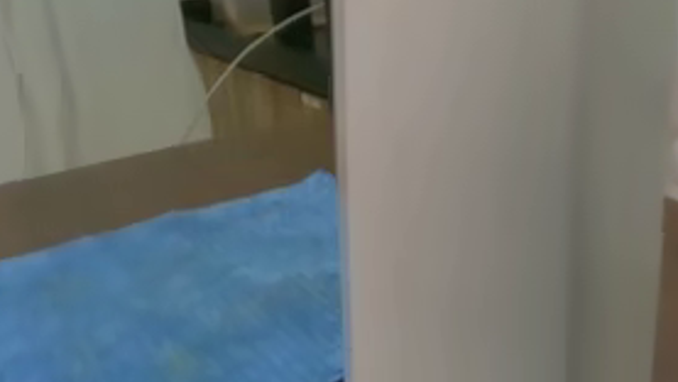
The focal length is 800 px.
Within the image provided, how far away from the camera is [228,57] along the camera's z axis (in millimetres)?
1438

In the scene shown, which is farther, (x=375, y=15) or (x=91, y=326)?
(x=91, y=326)

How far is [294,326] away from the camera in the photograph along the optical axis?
0.476 meters

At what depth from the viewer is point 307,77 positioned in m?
1.190

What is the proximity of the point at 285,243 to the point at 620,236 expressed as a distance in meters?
0.534

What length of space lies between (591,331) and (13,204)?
0.740 meters

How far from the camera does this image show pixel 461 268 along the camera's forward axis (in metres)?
0.056

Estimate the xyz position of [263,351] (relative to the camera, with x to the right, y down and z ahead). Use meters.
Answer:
(-0.040, 0.089, 0.454)

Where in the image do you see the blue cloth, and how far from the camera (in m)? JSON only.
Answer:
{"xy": [121, 363], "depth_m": 0.462}

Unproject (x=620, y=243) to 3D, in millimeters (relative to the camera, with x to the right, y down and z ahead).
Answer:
(21, 4, 58)

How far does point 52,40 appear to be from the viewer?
157.5 centimetres

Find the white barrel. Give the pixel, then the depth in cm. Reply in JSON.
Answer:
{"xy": [490, 204], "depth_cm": 5.5}

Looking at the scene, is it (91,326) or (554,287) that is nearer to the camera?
(554,287)

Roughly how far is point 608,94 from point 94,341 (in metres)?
0.473

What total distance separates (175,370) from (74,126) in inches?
50.04

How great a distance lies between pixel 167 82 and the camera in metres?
1.678

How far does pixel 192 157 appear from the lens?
805 mm

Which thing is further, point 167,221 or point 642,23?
point 167,221

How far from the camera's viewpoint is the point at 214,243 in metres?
0.603
